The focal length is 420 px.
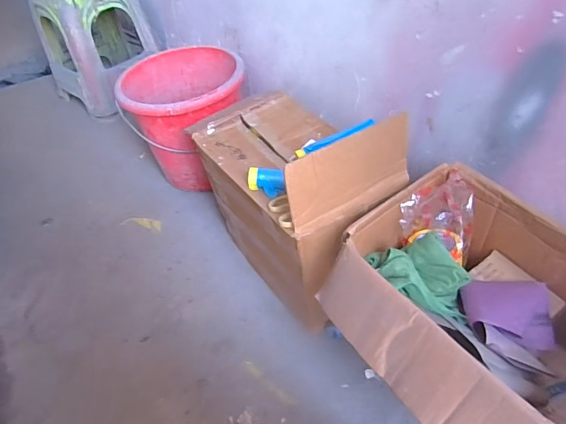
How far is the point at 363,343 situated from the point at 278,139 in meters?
0.481

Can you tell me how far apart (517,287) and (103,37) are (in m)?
1.975

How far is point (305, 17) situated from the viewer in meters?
1.063

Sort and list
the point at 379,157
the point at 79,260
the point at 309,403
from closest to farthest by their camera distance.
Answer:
the point at 379,157
the point at 309,403
the point at 79,260

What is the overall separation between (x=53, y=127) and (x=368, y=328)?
1.658 meters

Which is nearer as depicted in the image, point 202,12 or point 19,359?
point 19,359

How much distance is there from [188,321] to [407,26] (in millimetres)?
802

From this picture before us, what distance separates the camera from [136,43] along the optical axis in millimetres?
2044

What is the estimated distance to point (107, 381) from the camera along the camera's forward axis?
2.961 feet

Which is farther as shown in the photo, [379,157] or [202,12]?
[202,12]

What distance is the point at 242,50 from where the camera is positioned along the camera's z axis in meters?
1.357

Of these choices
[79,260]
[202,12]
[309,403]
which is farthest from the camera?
[202,12]

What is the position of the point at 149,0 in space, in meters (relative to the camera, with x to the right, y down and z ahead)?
(-0.576, -0.913, 1.826)

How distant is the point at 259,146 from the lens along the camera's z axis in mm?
934

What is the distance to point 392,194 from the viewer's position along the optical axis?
777 mm

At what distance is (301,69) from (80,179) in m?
0.915

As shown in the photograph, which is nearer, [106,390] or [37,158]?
[106,390]

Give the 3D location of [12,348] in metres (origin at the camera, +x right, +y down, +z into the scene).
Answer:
(-0.643, 0.325, 1.005)

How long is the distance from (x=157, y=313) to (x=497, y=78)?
2.883ft

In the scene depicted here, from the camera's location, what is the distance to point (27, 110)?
182.5 centimetres

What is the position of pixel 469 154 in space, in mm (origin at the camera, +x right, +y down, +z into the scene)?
(360, -111, 819)

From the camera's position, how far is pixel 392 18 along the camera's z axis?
834mm

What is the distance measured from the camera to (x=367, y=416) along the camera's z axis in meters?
0.838
